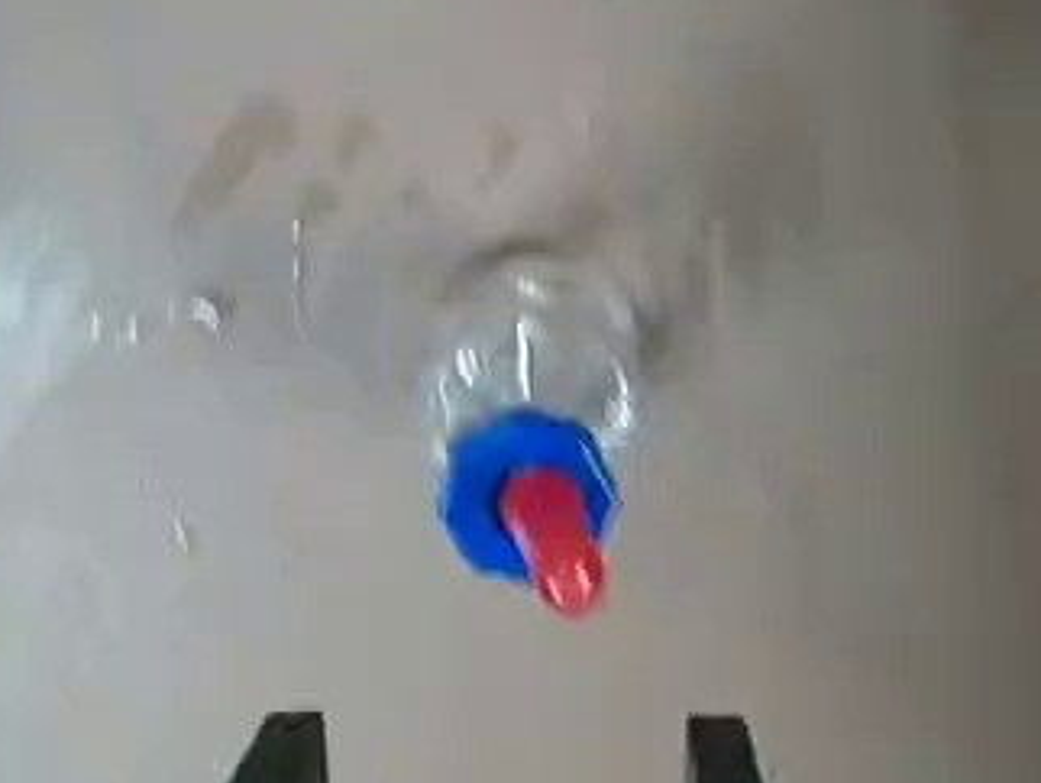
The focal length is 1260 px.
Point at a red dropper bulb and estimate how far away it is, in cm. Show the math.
Pixel: (544, 509)
Edges: (525, 470), (594, 609)
Size in the image = √((594 − 525)² + (609 − 470)²) = 155 px
Physical size ≈ 3.1 cm
Depth = focal length × physical size / size in the image = 1260 × 3.1 / 155 = 25.2 cm
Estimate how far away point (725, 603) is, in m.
0.377
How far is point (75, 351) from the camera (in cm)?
35.4
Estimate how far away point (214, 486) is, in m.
0.366
